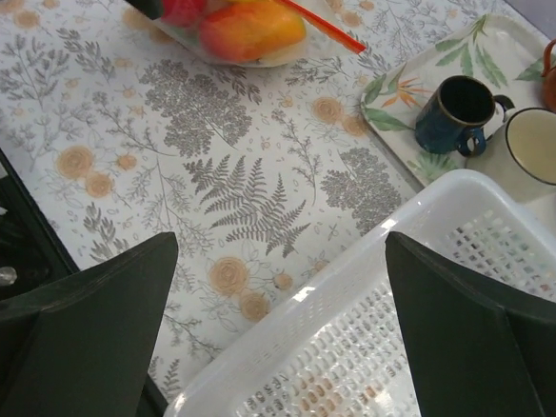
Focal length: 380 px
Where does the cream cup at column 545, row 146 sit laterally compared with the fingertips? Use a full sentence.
The off-center distance of the cream cup at column 545, row 146 from the gripper centerline is 0.277 meters to the right.

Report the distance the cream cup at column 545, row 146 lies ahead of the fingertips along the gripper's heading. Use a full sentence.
The gripper's remaining advance to be level with the cream cup at column 545, row 146 is 0.209 meters.

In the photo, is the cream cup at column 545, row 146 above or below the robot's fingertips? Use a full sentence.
In the photo, the cream cup at column 545, row 146 is above the robot's fingertips.

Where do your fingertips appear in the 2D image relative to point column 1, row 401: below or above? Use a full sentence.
In the 2D image, the fingertips are above point column 1, row 401.

